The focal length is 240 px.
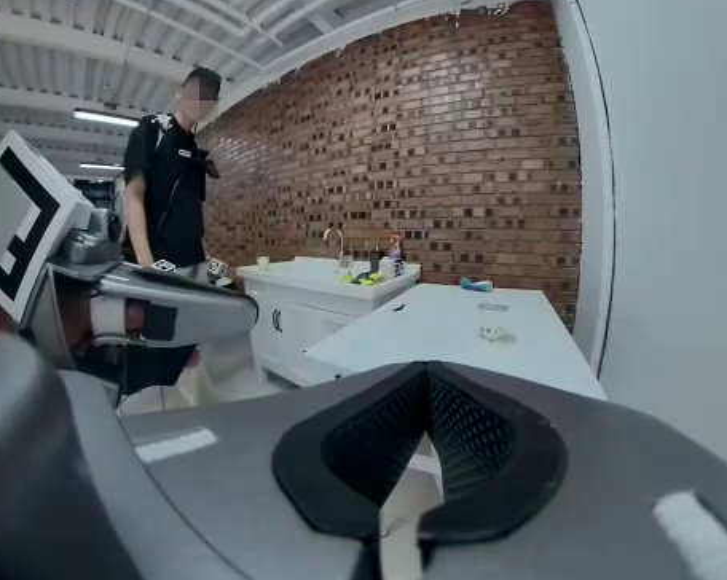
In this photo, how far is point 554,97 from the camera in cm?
69.0

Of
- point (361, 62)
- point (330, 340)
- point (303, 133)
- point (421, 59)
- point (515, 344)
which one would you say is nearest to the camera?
point (515, 344)

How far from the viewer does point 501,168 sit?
942mm

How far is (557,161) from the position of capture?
0.778 m

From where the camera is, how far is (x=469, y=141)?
997mm

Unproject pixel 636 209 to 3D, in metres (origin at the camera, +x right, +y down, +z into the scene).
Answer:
(0.688, -0.178, 0.341)

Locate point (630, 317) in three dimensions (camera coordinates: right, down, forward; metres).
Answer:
(0.693, 0.116, 0.405)

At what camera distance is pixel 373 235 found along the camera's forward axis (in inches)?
56.79

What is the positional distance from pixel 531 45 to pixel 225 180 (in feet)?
9.683

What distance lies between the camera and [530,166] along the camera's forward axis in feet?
2.822

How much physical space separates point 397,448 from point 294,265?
1.707 metres

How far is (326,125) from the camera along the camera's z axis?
150.1cm

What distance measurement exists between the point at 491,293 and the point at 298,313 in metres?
0.917

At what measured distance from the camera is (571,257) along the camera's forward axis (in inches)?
33.39

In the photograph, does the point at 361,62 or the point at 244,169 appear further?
the point at 244,169

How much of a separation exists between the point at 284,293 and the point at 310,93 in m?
1.547

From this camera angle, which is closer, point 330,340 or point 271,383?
point 330,340

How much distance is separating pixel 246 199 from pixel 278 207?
1.743 ft

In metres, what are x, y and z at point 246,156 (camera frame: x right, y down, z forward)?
(-1.209, -1.232, 2.120)

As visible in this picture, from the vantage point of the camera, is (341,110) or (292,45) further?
(292,45)

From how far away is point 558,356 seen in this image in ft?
1.322

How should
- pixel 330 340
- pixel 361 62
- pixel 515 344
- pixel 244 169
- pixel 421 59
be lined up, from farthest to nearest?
pixel 244 169, pixel 361 62, pixel 421 59, pixel 330 340, pixel 515 344

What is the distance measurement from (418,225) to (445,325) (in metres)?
0.769
